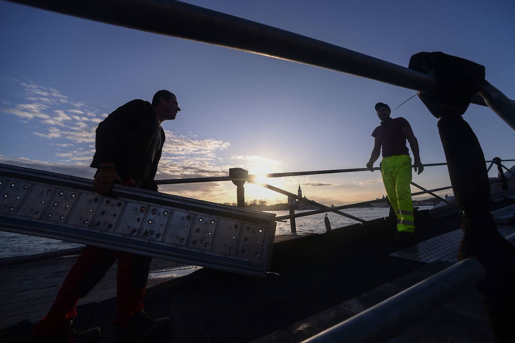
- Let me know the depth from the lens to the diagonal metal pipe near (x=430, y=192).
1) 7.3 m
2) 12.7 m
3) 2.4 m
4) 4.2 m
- 4
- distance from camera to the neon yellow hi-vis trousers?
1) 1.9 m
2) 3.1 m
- 2
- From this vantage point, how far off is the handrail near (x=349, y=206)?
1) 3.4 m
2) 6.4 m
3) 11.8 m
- 1
